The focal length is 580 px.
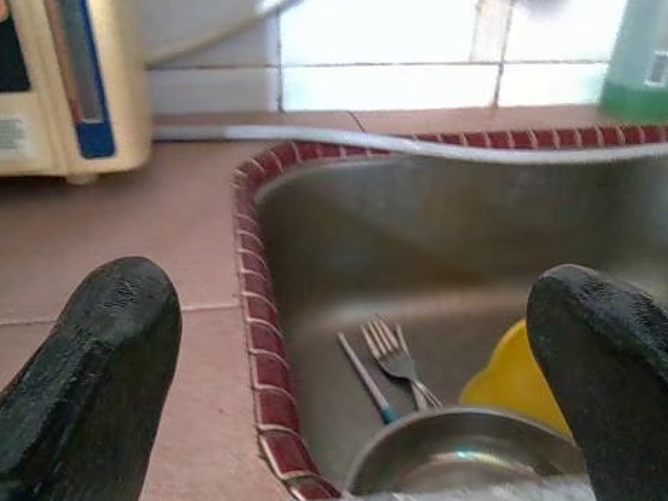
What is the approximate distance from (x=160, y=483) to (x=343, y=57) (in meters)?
0.378

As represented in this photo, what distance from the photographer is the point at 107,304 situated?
81 millimetres

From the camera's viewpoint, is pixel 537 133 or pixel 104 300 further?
pixel 537 133

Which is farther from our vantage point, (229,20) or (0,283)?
(229,20)

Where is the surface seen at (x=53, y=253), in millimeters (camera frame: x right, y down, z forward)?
(-135, 1, 276)

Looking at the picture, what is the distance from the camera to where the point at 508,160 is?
0.426 metres

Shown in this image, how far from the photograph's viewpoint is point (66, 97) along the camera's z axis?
0.284m

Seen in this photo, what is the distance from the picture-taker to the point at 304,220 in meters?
0.418

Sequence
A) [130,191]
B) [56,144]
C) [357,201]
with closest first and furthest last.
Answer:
[56,144], [130,191], [357,201]

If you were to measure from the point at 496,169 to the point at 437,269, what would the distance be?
92 mm

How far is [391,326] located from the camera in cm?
46.7

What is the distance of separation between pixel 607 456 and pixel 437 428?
284 mm

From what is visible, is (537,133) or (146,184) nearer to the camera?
(146,184)

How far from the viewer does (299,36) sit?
453mm

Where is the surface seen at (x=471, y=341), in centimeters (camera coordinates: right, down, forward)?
(11.0, 7.3, 46.1)

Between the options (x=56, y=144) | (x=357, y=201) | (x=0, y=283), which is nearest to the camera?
(x=0, y=283)

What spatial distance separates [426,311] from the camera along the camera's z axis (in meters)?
0.481

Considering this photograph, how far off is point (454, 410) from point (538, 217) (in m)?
0.195

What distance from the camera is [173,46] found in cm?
43.1

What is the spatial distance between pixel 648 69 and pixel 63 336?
51.0 centimetres

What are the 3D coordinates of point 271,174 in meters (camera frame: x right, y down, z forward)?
(-0.042, -0.050, 0.389)

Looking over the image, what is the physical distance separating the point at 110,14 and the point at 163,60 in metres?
0.161

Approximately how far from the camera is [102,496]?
0.068 metres
